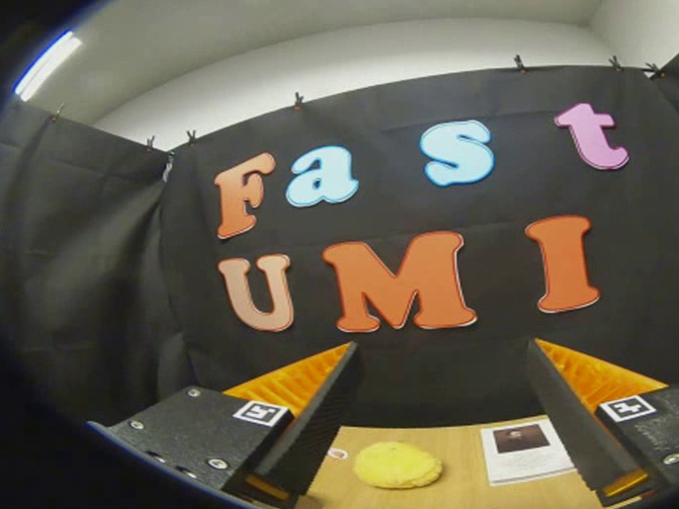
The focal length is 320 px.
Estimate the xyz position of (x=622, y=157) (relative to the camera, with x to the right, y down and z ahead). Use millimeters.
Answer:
(637, -262, 506)

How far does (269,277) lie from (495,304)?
1.801ft

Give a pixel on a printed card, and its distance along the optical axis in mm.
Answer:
[525,451], 458 mm

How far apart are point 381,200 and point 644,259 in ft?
2.101

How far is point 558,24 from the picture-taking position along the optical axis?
1.044 metres

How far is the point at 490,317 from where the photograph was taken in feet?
2.015

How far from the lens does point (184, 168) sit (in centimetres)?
98.7

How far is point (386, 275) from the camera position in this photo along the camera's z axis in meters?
0.702

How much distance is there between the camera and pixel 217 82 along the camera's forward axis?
1.538 m

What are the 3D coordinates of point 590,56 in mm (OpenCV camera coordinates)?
(1195, -1212, 989)

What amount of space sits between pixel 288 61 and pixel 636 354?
1997 mm

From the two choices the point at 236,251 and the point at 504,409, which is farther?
the point at 236,251

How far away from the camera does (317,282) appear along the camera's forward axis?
0.771m

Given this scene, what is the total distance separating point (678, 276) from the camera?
1.428 ft

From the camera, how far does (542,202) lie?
581 mm

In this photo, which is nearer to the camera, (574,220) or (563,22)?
(574,220)

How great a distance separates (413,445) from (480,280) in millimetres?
469

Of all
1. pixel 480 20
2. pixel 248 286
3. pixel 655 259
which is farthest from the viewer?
pixel 480 20
